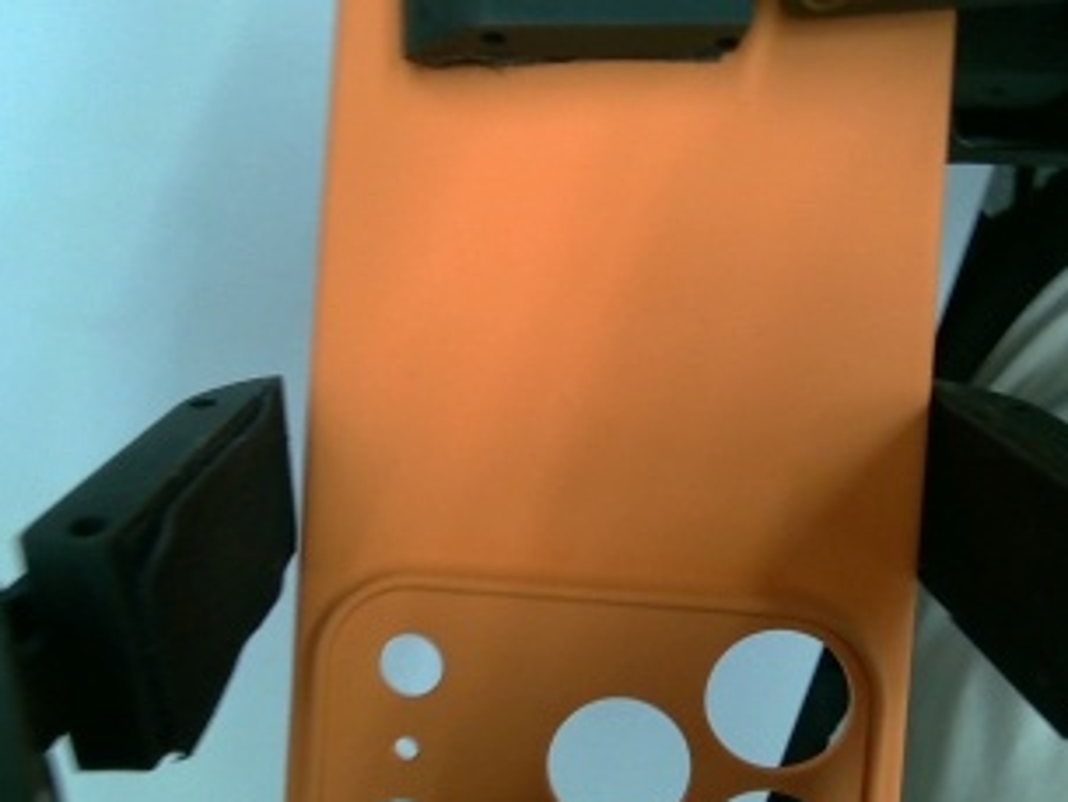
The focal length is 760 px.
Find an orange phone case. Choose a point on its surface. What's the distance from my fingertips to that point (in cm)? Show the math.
Where the fingertips would meet: at (618, 463), depth ≈ 11.2 cm
Orange phone case: at (635, 236), depth ≈ 8.2 cm
Ahead = object depth - fingertip depth = 8.2 - 11.2 = -3.0 cm
Right of the fingertips ≈ -0.1 cm
Down from the fingertips ≈ -2.6 cm
Straight-line distance = sqrt(ahead^2 + right^2 + down^2) = sqrt((-3.0)^2 + (-0.1)^2 + (-2.6)^2) = 4.0 cm
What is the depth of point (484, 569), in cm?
8.3
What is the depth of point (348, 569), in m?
0.084
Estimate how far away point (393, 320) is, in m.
0.083
